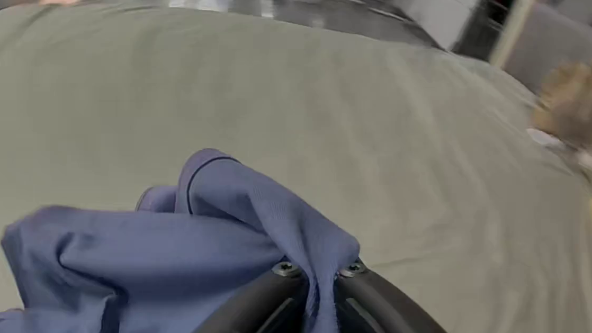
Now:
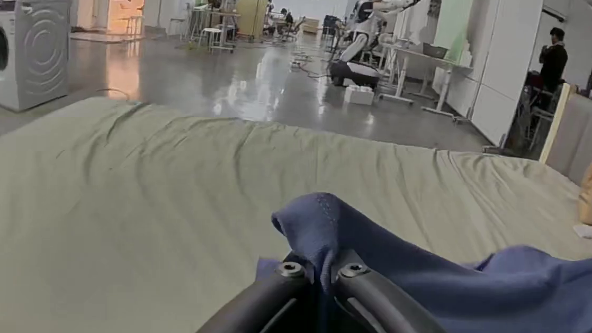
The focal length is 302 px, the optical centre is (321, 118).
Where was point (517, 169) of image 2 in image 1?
[472, 70]
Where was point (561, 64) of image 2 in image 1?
out of view
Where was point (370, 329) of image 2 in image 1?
on the gripper
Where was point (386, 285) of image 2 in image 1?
on the gripper
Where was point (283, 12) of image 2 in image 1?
out of view
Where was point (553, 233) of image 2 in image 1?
[511, 140]
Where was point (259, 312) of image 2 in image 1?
on the gripper
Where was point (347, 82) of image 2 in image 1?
out of view
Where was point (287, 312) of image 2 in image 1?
on the gripper
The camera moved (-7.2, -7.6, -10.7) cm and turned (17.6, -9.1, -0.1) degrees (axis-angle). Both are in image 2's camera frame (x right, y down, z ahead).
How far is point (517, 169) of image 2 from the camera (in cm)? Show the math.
Match in image 1: (472, 70)
Lens distortion: too large to triangulate
Estimated depth ≈ 101.5 cm
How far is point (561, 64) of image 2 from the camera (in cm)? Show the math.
Match in image 1: out of view, so can't triangulate
Estimated depth ≈ 336.2 cm
